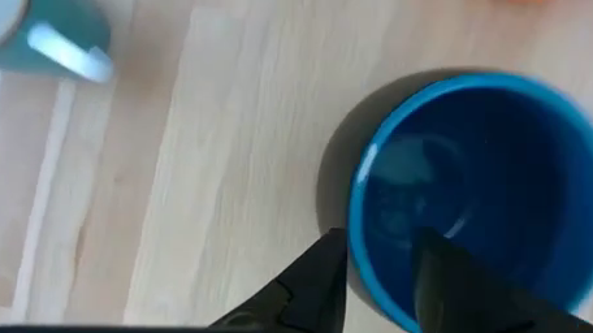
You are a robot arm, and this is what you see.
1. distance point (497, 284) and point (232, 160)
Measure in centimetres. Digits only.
17.8
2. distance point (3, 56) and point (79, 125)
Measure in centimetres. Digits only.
10.6
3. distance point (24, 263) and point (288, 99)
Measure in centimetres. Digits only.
30.2
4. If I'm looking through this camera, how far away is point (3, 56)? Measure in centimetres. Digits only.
28.2
